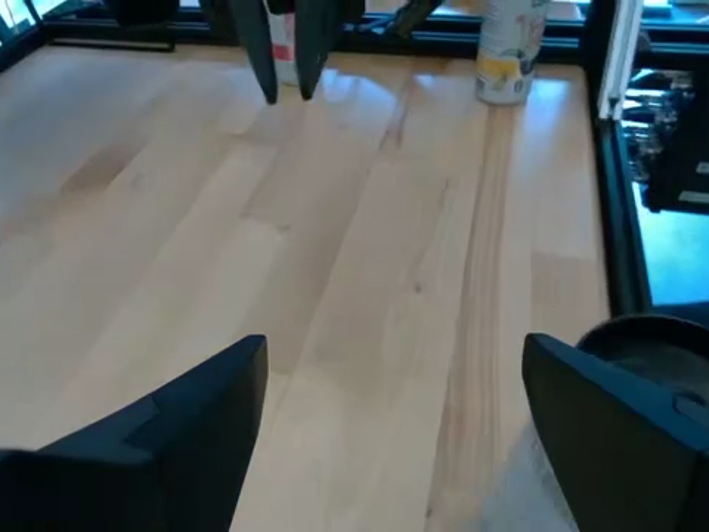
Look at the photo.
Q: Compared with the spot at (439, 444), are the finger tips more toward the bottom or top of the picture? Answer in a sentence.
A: The finger tips are closer to the top edge than the spot at (439, 444).
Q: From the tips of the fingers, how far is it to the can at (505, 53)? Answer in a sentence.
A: I estimate 430 mm.
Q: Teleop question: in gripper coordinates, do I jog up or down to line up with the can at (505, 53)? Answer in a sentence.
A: Move the gripper up.
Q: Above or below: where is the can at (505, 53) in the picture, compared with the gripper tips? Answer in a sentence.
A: In the picture, the can at (505, 53) is above the gripper tips.
